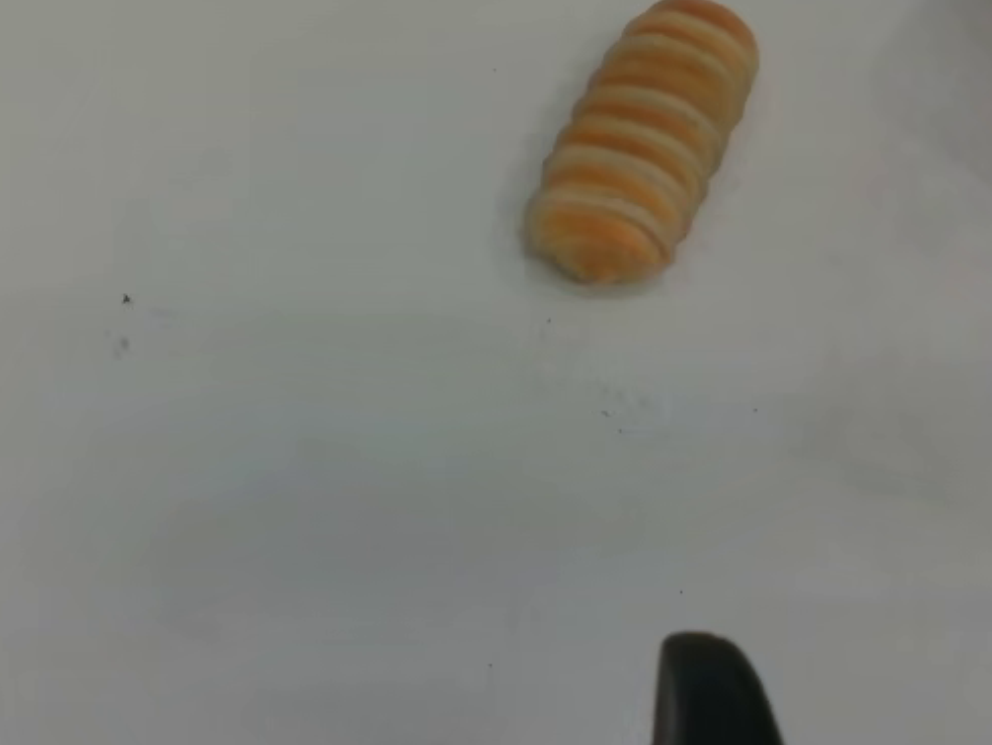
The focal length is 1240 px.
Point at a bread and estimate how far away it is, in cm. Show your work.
Position in the image: (632, 162)
Opposite edges: (575, 107), (711, 171)
Apparent size = √((711 - 575)² + (171 - 107)²) = 150 px
Real size ≈ 6.2 cm
Depth = focal length × real size / apparent size = 1240 × 6.2 / 150 = 51.3 cm
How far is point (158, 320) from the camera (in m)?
0.495
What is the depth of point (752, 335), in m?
0.509
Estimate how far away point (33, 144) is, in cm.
53.0
